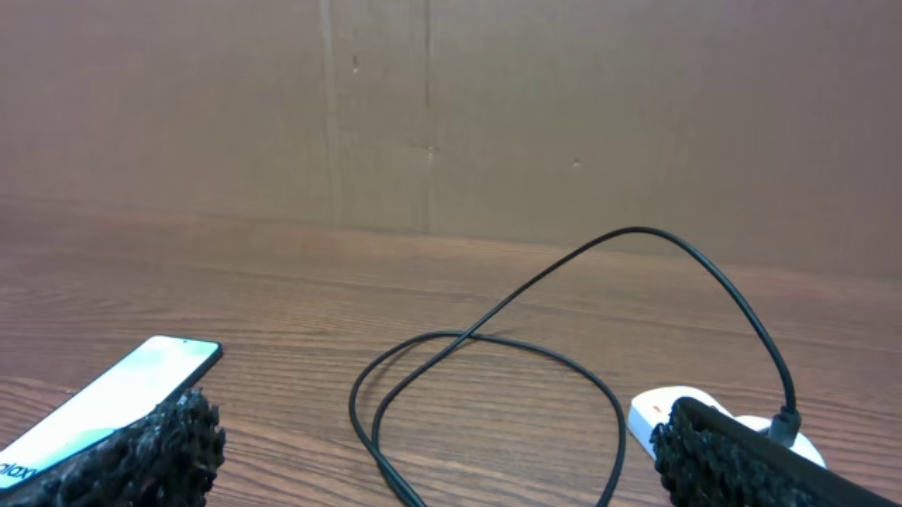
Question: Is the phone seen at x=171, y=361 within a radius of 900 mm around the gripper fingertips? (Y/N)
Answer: Y.

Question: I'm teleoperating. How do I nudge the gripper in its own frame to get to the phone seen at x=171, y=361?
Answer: Left: 237 mm, then down: 175 mm, then forward: 240 mm.

